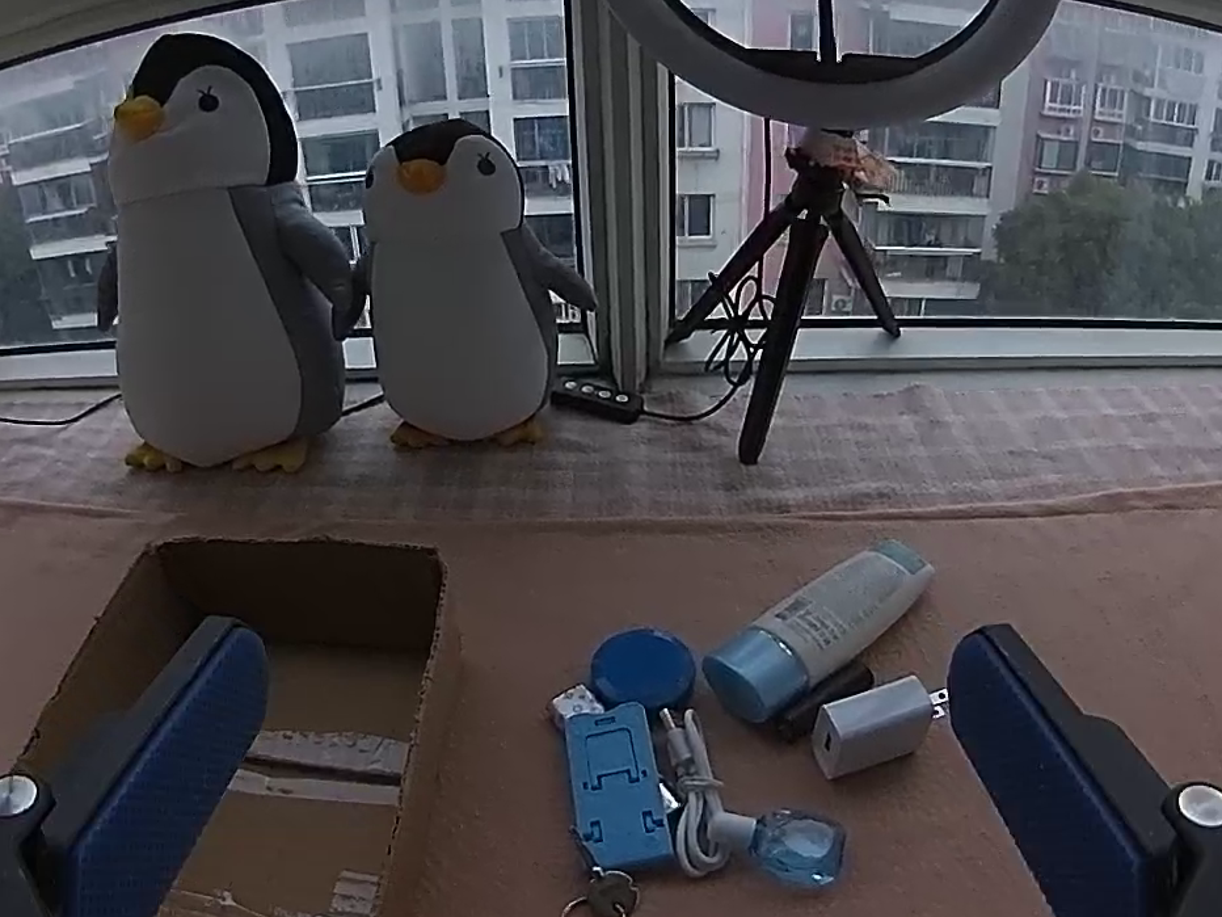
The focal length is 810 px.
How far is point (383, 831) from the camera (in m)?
0.297
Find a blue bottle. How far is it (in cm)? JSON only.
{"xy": [799, 846], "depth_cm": 27.4}
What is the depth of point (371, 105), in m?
0.560
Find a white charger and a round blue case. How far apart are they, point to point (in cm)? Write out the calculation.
White charger: at (877, 724), depth ≈ 30.4 cm
Round blue case: at (637, 669), depth ≈ 36.4 cm
Gap across the image ≈ 9.8 cm
Depth gap = 36.4 - 30.4 = 6.0 cm
Total distance = √(gap across the image² + depth gap²) = √(9.8² + 6.0²) = 11.5 cm
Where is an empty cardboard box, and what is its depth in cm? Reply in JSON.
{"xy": [287, 794], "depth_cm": 30.9}
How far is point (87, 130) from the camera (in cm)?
56.6
